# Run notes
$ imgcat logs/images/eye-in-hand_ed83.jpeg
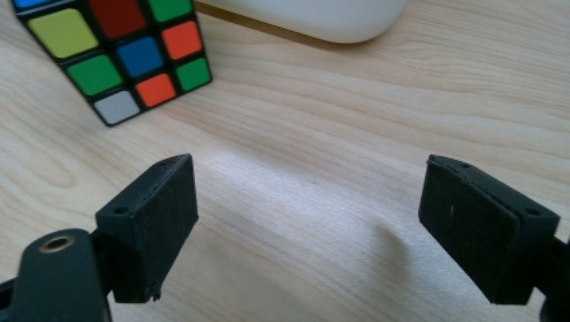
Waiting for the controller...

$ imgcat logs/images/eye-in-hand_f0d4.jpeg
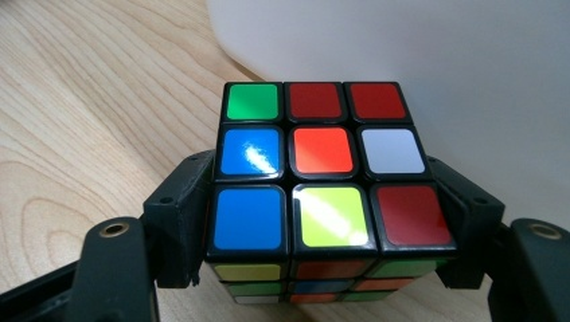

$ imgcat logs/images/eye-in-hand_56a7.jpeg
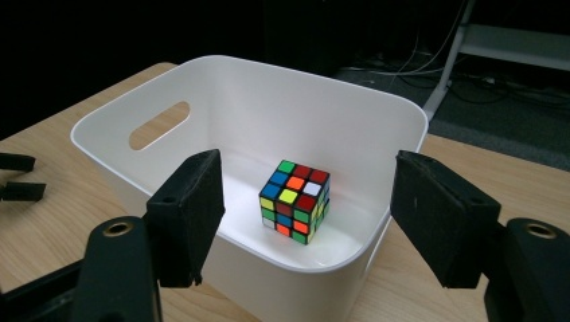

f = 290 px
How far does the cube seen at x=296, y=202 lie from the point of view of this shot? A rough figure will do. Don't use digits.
eleven inches
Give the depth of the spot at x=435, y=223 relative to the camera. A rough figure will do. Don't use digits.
three inches
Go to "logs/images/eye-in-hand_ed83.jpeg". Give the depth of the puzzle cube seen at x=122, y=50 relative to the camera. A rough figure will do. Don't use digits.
four inches
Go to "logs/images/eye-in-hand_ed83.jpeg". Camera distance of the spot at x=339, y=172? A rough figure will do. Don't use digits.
five inches
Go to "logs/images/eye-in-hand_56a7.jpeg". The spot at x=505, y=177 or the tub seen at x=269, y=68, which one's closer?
the tub seen at x=269, y=68
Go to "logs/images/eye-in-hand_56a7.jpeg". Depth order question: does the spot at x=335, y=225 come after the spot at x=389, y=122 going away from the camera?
yes
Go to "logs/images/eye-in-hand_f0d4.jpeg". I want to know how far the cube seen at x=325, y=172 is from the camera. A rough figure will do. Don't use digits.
three inches
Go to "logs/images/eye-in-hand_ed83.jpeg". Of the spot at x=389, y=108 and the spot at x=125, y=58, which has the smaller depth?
the spot at x=125, y=58
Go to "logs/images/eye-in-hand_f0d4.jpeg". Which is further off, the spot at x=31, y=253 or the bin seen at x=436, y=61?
the spot at x=31, y=253
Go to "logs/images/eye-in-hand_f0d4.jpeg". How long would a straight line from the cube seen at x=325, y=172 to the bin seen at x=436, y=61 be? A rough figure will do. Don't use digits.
two inches
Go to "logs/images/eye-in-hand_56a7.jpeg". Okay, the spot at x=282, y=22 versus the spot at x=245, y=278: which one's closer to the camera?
the spot at x=245, y=278
